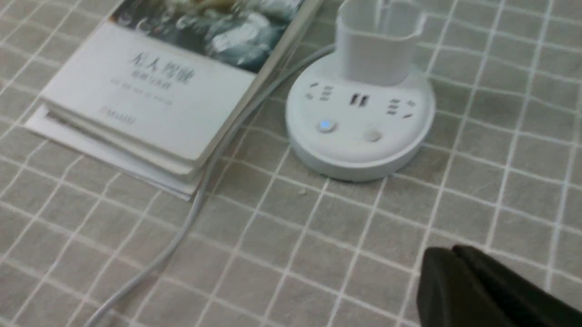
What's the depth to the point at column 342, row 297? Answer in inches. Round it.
13
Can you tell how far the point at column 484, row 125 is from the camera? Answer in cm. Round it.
40
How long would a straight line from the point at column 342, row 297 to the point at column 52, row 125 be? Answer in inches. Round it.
13
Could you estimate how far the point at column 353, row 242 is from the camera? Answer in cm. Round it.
36
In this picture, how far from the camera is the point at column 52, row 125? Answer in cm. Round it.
43
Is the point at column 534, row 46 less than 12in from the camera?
No.
